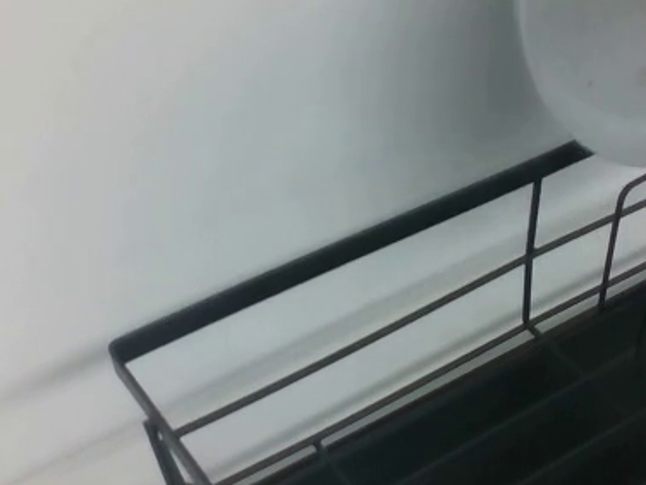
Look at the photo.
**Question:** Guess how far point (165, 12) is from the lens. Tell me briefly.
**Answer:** Roughly 38 cm.

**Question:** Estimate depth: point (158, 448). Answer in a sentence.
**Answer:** The depth is 35 cm.

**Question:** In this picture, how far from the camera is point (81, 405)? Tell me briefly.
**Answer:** About 47 cm.

